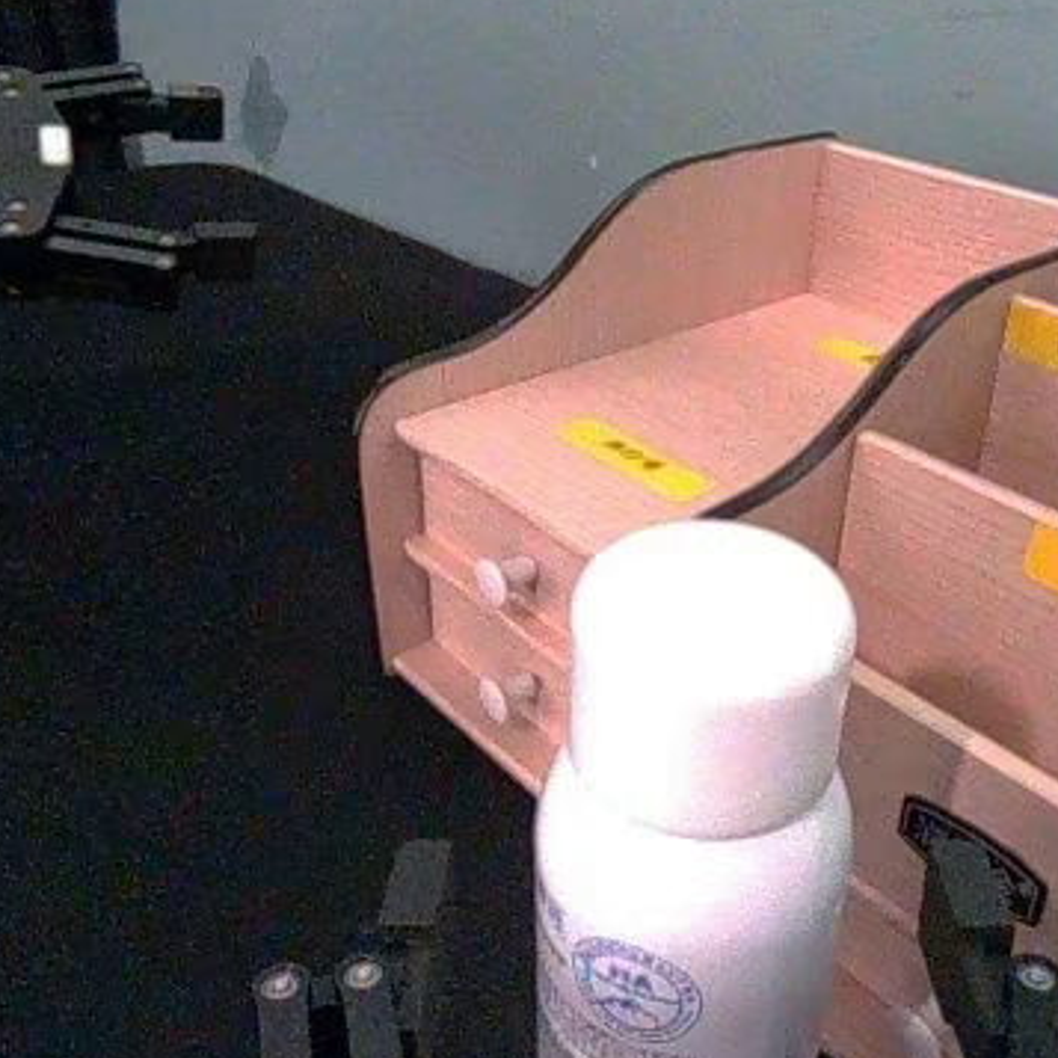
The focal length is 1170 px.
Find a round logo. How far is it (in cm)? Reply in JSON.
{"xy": [641, 994], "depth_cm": 14.9}
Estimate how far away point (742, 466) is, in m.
0.302
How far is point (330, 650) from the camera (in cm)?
36.5
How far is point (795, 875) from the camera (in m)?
0.145
